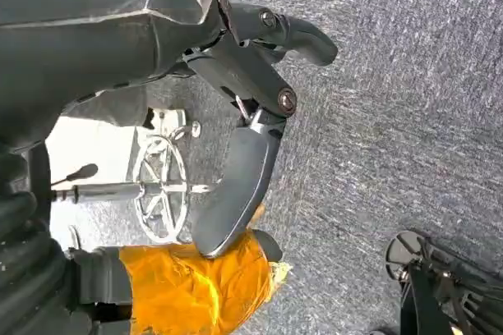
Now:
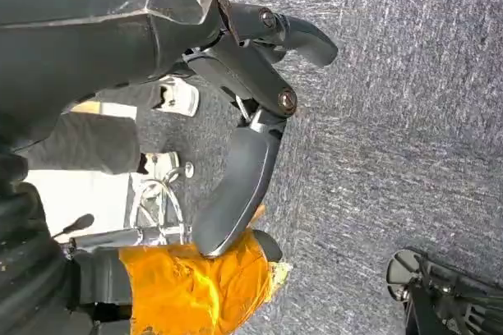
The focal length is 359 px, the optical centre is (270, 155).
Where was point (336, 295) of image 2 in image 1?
[332, 268]
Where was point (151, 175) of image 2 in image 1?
[157, 130]
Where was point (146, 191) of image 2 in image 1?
[151, 147]
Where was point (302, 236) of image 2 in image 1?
[304, 206]
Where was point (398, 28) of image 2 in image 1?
[431, 0]
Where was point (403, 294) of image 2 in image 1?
[401, 274]
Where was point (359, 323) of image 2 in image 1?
[352, 296]
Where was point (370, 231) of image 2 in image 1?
[375, 208]
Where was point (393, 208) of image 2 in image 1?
[401, 188]
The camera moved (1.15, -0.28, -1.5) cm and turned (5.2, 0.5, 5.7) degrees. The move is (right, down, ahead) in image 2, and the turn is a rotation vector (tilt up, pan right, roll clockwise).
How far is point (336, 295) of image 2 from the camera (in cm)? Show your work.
Same point in image 1: (332, 268)
Lens distortion: small
Without the rotation = (332, 268) rotated by (-5.2, -0.5, -5.7) degrees = (344, 298)
Disparity in x = 344 - 336 = 8 px, too small to triangulate
Depth by eye: about 65.3 cm
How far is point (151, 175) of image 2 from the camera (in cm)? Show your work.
Same point in image 1: (157, 130)
Lens distortion: small
Without the rotation = (157, 130) rotated by (-5.2, -0.5, -5.7) degrees = (153, 174)
Disparity in x = 153 - 151 = 2 px, too small to triangulate
Depth by eye: about 103.2 cm
